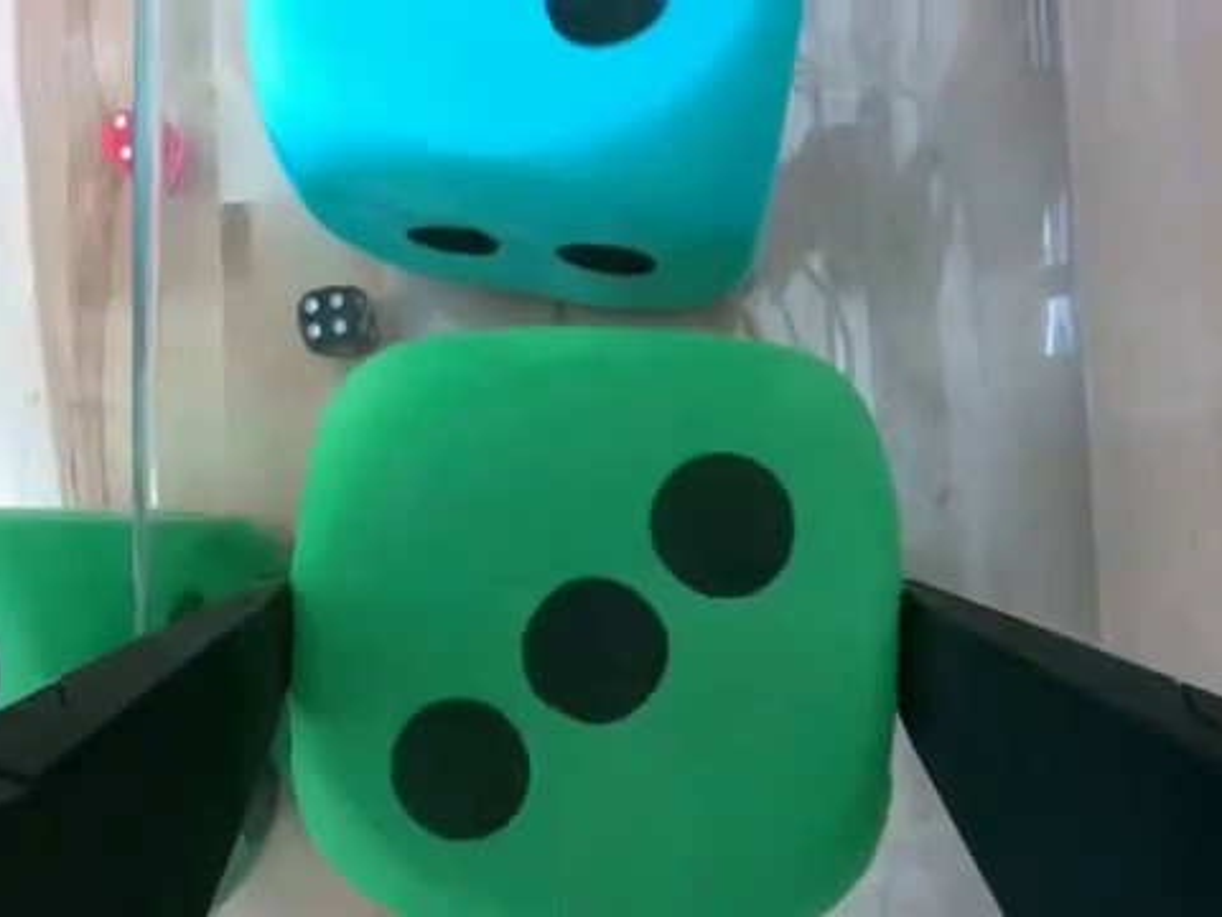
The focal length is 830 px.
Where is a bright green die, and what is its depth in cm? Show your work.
Position in the image: (586, 640)
Edges: (299, 622), (894, 622)
Apparent size = 894 - 299 = 595 px
Actual size ~ 7.5 cm
Depth = focal length * actual size / apparent size = 830 * 7.5 / 595 = 10.5 cm
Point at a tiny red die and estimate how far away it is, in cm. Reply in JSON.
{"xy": [123, 143], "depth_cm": 21.5}
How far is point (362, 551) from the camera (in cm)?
10.6
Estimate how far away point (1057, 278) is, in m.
0.17
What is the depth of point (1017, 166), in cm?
17.2
